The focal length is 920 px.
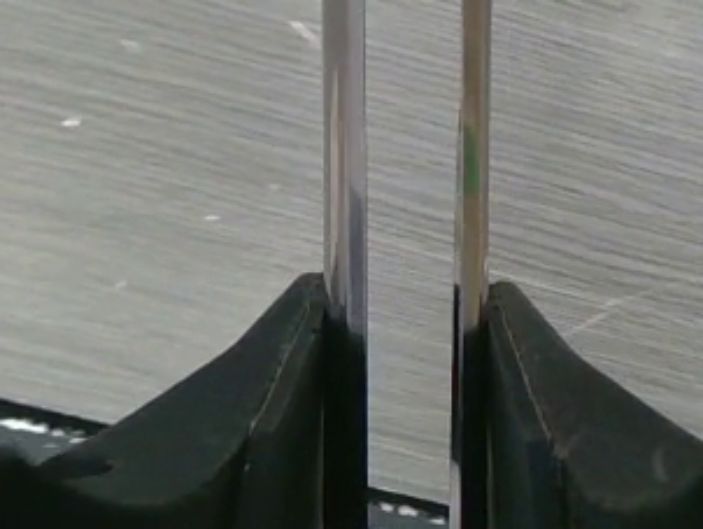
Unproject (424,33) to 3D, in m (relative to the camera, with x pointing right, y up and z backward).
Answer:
(0.020, 0.061, -0.238)

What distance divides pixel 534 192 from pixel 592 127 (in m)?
0.027

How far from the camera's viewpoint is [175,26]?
24.6cm

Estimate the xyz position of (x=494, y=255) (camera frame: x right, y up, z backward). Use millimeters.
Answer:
(44, 3, -281)

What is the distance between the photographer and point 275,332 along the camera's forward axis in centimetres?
11.8

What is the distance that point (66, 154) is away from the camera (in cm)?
27.7

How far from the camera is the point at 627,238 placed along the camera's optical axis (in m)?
0.271

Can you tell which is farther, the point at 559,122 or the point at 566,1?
the point at 559,122

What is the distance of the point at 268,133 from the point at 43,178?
0.073 metres

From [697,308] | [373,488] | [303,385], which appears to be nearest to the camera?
[303,385]

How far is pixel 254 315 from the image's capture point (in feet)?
1.012

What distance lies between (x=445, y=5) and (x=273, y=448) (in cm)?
17.1

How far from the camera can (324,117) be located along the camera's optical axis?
25.4 centimetres

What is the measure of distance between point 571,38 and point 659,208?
2.42 inches

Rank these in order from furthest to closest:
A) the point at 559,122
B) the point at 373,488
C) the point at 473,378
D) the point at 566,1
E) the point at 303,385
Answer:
1. the point at 373,488
2. the point at 559,122
3. the point at 566,1
4. the point at 473,378
5. the point at 303,385

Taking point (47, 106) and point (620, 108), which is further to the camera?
point (47, 106)

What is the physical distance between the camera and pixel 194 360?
326mm

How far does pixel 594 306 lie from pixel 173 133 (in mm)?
140

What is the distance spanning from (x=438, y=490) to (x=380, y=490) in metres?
0.022

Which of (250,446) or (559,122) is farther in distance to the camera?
(559,122)

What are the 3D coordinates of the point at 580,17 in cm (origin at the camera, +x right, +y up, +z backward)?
(5.9, 6.4, -22.9)

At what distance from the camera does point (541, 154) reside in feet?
0.842

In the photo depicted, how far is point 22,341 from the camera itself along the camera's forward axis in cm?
33.0
